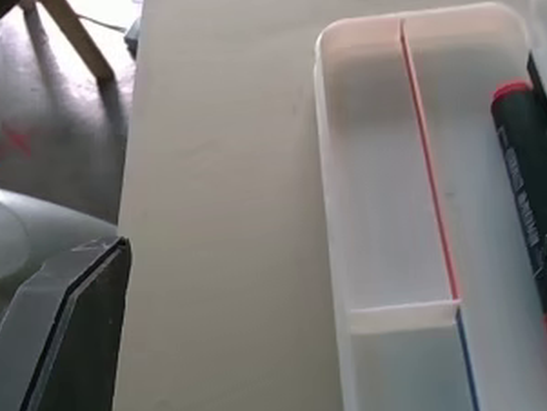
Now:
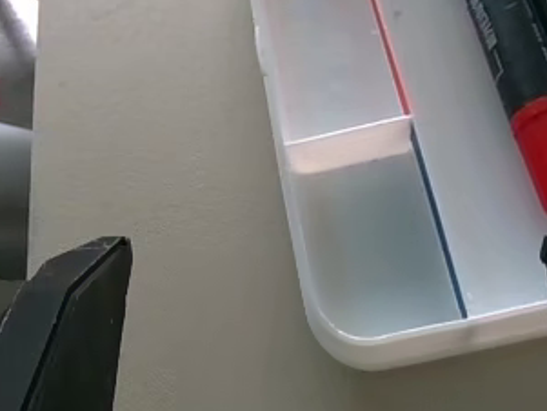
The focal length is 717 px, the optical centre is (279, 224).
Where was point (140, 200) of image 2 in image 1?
[208, 338]
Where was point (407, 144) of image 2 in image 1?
[452, 322]
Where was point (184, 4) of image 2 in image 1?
[260, 154]
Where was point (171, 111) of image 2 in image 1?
[242, 256]
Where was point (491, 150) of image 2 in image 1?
[527, 339]
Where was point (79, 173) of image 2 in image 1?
[154, 303]
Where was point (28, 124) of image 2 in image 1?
[56, 176]
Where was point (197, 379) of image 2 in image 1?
out of view
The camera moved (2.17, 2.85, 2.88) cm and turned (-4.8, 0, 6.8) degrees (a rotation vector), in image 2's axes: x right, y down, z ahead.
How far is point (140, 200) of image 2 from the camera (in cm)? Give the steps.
In image 1: (208, 338)
Lens distortion: small
Without the rotation = (208, 338) rotated by (4.8, 0, -6.8) degrees = (219, 285)
Parallax in y = 285 - 200 = 85 px
Pixels from centre = 285 - 224 = 61 px
Depth = (focal length * move down - pixels from centre * move ahead) / parallax = (717 * 2.85 - 61 * 2.88) / 85 = (2043.45 - 175.68) / 85 = 1867.77 / 85 = 22.0 cm
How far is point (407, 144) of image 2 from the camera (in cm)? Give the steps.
In image 1: (452, 322)
Lens distortion: small
Without the rotation = (452, 322) rotated by (4.8, 0, -6.8) degrees = (458, 241)
Parallax in y = 241 - 144 = 97 px
Pixels from centre = 241 - 224 = 17 px
Depth = (focal length * move down - pixels from centre * move ahead) / parallax = (717 * 2.85 - 17 * 2.88) / 97 = (2043.45 - 48.96) / 97 = 1994.49 / 97 = 20.6 cm
